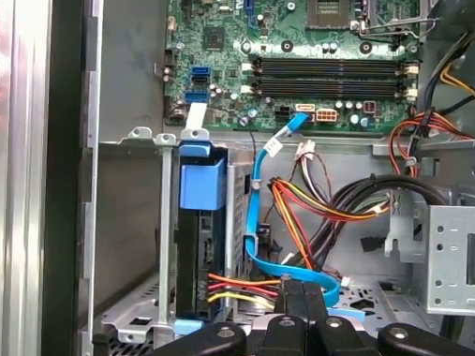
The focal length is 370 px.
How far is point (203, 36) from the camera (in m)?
0.360
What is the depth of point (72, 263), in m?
0.208
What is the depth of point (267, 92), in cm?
35.0
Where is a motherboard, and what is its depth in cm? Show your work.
Pixel: (294, 18)
Endpoints: (168, 29), (423, 29)
Size in the image = 423 - 168 = 255 px
Physical size: about 24.0 cm
Distance = focal length * physical size / size in the image = 370 * 24.0 / 255 = 34.8 cm
